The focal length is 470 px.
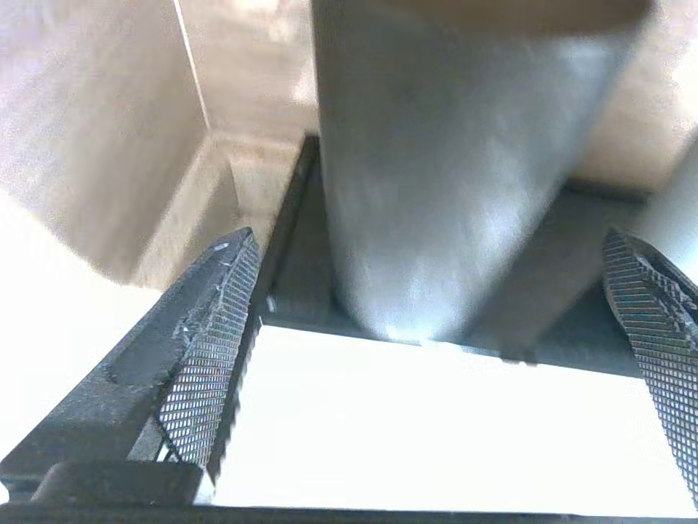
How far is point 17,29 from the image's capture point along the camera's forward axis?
12.8cm

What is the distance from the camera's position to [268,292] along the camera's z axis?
0.616 ft

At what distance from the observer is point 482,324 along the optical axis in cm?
17.9

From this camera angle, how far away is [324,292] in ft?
0.606

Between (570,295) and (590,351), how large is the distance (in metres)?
0.025

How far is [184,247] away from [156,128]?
0.168ft

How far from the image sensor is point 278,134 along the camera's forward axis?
251mm

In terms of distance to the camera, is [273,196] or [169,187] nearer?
[169,187]

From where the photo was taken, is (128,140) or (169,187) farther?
(169,187)

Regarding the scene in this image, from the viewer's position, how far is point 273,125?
24.7cm

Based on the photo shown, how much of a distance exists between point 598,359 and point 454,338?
2.19 inches

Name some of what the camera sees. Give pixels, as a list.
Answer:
- panel (436,422)
- dark cup (451,183)

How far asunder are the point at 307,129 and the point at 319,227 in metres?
0.073

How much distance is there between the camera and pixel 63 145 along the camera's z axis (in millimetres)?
151

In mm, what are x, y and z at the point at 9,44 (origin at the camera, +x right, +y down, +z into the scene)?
(-84, -54, 126)

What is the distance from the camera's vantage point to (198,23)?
211 millimetres

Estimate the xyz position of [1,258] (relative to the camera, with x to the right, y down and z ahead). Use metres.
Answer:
(-0.091, -0.001, 0.133)

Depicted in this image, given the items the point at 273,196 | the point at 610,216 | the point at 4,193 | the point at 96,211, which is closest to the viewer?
the point at 4,193
